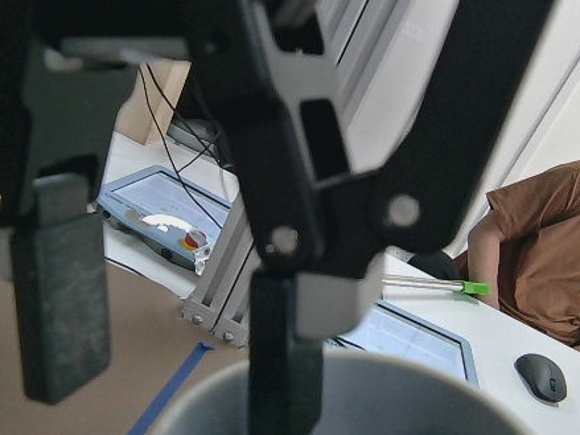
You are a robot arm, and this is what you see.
Depth to the surface at (x=564, y=128), please. -> 228.6 cm
Please tell me the depth of the surface at (x=190, y=228) as seen from the camera. -> 90.9 cm
At what distance from the camera does the surface at (x=308, y=284) appear? -> 11.9 cm
Distance, the surface at (x=308, y=284) to the surface at (x=513, y=347)? -> 109.1 cm
What's the as-the-crow-flies distance from the surface at (x=144, y=362) to the surface at (x=564, y=128)? -> 216.9 cm
State how much farther from the camera the surface at (x=546, y=132) is than the surface at (x=513, y=347). -> 119.0 cm
Which is farther from the spot the photo was taken from, the surface at (x=542, y=28) or the surface at (x=144, y=362)? -> the surface at (x=144, y=362)
